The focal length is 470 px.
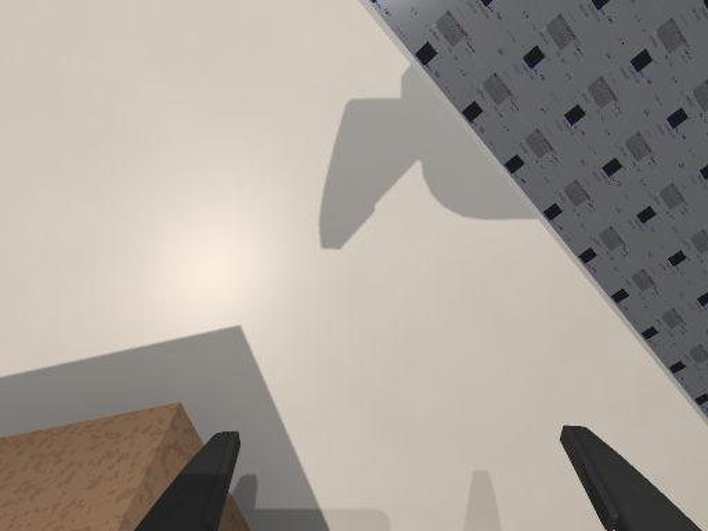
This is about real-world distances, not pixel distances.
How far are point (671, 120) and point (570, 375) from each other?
44.28 inches

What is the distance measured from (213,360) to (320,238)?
0.067 meters

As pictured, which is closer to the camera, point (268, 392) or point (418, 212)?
point (418, 212)

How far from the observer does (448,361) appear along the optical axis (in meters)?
0.181

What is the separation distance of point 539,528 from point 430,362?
0.114 meters

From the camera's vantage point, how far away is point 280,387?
18.8cm

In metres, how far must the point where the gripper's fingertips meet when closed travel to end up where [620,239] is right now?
1.245

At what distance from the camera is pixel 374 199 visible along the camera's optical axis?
0.501 feet

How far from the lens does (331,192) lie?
0.498ft

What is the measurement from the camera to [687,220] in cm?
114.9

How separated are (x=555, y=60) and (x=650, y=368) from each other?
992 millimetres

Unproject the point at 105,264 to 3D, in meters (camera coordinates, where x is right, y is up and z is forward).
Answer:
(-0.087, 0.000, 0.165)

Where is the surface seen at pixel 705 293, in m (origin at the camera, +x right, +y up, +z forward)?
(0.929, -0.075, 1.238)

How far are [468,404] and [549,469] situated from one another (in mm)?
54

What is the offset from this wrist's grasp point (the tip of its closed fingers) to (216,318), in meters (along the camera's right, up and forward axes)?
(-0.063, 0.024, 0.053)

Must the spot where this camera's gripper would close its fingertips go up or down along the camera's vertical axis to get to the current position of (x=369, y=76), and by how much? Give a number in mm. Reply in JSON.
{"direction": "up", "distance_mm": 98}

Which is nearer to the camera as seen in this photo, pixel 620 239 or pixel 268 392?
pixel 268 392

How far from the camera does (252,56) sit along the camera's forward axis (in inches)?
5.28

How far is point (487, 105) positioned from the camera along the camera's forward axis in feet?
3.403

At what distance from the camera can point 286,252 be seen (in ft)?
0.530

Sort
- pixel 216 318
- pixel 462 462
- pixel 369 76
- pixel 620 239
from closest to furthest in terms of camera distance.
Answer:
pixel 369 76, pixel 216 318, pixel 462 462, pixel 620 239

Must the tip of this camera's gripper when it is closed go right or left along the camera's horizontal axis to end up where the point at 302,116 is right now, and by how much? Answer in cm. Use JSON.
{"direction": "left", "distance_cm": 2.7}

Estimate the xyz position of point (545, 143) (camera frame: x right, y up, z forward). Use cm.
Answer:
(43.7, 27.9, 107.1)

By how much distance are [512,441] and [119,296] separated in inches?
6.60

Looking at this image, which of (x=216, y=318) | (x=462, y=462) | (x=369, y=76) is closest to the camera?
(x=369, y=76)

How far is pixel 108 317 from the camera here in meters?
0.174
